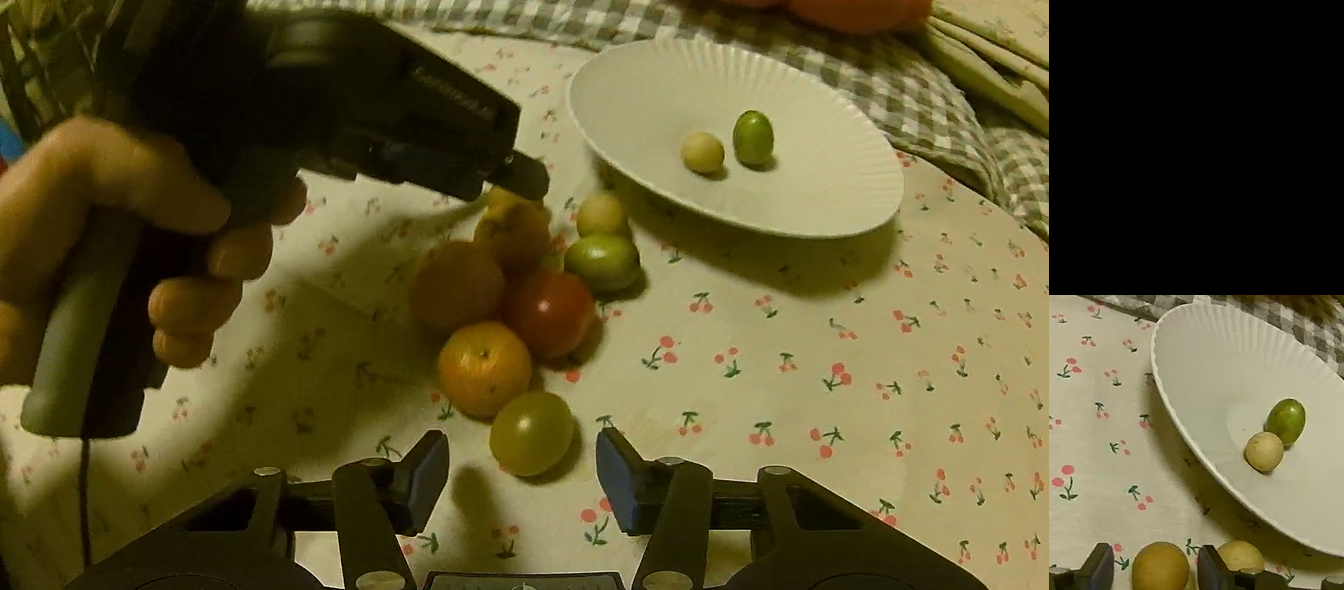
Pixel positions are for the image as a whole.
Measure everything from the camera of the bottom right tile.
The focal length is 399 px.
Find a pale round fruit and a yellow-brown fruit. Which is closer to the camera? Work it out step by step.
Pale round fruit: pixel (1263, 451), depth ≈ 23.6 cm
Yellow-brown fruit: pixel (1160, 572), depth ≈ 15.6 cm
Comparison: 15.6 < 23.6
Answer: yellow-brown fruit
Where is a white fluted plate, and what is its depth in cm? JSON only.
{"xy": [1312, 497], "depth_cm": 24.5}
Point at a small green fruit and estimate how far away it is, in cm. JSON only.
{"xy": [1286, 422], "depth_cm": 25.7}
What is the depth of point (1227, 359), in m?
0.28
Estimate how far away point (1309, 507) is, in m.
0.23
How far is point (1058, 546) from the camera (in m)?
0.17
